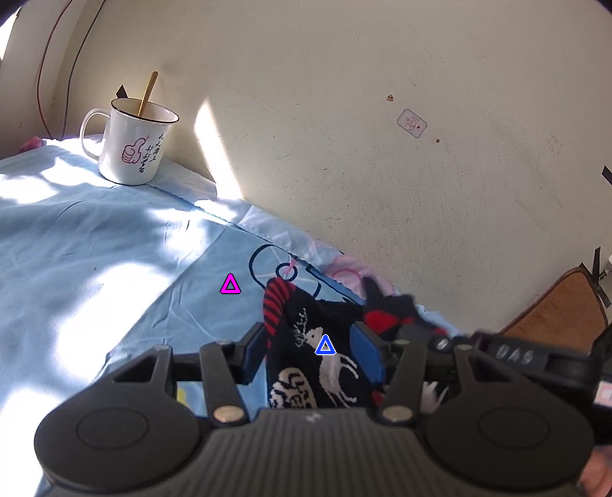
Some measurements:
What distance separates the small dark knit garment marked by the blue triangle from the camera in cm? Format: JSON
{"estimate_cm": 23.2}

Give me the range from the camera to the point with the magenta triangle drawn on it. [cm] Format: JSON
{"estimate_cm": 24.9}

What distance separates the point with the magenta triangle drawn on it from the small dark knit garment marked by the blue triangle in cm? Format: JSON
{"estimate_cm": 9.9}

